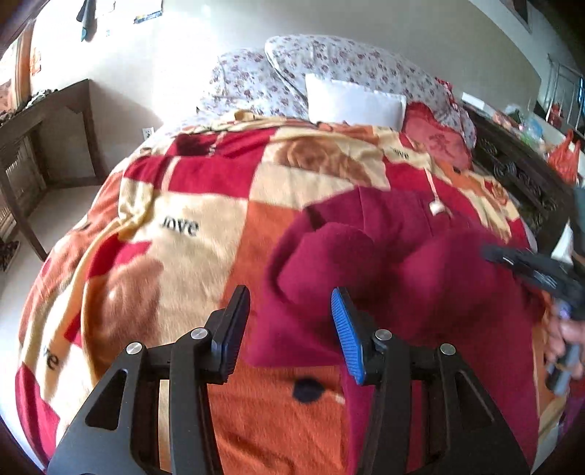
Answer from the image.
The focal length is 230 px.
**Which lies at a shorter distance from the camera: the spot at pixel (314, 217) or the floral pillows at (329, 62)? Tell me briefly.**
The spot at pixel (314, 217), it seems.

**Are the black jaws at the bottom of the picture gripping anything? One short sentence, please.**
The jaws look open and don't appear to be gripping anything, though they are right by the crumpled cloth.

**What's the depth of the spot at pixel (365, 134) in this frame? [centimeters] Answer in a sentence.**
It's about 49.6 cm away.

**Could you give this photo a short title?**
Robot gripper over a bed

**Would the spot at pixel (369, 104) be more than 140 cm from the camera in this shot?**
no

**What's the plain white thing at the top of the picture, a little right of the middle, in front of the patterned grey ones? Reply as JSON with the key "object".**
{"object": "pillow"}

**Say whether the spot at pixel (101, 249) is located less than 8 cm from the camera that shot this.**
no

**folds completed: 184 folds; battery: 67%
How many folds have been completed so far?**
184 folds

